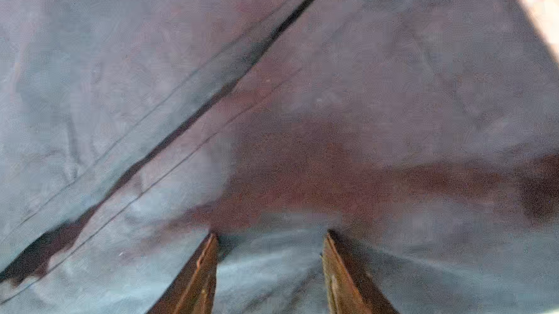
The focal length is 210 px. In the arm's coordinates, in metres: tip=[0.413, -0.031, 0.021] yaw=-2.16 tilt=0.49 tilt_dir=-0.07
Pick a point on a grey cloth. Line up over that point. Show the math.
Grey cloth: at (408, 83)
Where the gripper would land: (272, 241)
Error right in the picture ≈ 0.055 m
Error up in the picture ≈ 0.068 m
Picture right, in the arm's axes = (cos(yaw), sin(yaw)) = (cos(-2.16), sin(-2.16)) = (-0.556, -0.831)
Picture up, in the arm's axes = (-sin(yaw), cos(yaw)) = (0.831, -0.556)
Move = error right × picture right + error up × picture up = 0.055 × (-0.556, -0.831) + 0.068 × (0.831, -0.556) = (0.026, -0.084) m
Goal = tip + move = (0.413, -0.031) + (0.026, -0.084) = (0.439, -0.115) m
Distance to move = √(0.026² + (-0.084)²) = 0.088 m
Lined up to begin with (within 0.02 m)? 0.088 ≥ 0.02, so no
